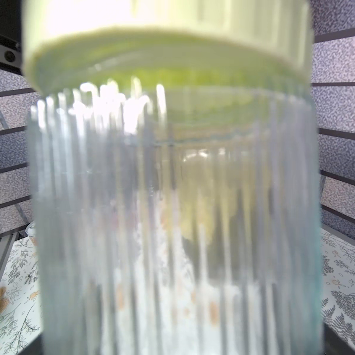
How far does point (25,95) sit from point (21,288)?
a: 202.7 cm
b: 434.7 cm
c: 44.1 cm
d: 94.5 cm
c
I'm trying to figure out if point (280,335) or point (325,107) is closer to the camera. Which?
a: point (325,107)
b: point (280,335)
b
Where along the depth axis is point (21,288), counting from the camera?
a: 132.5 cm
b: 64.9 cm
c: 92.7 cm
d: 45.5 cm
d
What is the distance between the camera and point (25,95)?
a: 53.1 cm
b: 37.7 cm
a
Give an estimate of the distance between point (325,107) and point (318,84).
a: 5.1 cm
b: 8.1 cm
a
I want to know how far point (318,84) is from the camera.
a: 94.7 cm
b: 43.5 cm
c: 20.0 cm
b
